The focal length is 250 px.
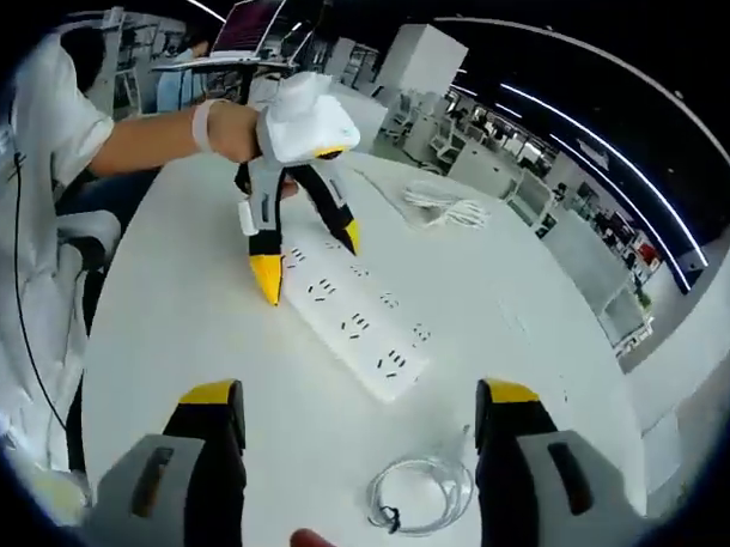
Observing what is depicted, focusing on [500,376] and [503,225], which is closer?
[500,376]

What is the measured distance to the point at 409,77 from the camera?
3.471m

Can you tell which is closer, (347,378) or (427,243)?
(347,378)

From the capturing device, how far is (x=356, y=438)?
171 mm

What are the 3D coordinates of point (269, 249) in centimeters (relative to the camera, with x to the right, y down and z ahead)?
(-8.4, -2.1, 21.1)

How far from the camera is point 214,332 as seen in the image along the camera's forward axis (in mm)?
186

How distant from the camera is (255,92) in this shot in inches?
57.05

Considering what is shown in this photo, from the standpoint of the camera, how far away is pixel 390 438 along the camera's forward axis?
0.180 meters

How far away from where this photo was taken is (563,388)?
0.982 ft

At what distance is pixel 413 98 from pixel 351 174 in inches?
166.35

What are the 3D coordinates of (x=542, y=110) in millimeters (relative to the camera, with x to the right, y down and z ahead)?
(3400, -3097, 3136)

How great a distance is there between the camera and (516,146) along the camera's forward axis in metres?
3.851

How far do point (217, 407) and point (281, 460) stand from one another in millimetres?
105

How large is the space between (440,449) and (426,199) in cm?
42.8

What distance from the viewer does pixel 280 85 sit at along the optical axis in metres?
0.153

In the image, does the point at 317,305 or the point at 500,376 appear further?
the point at 500,376

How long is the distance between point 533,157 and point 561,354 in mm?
5005

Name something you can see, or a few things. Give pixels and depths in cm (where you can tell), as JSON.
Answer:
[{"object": "coiled cable", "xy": [426, 493]}, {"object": "strip", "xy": [348, 321], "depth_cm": 21.7}]
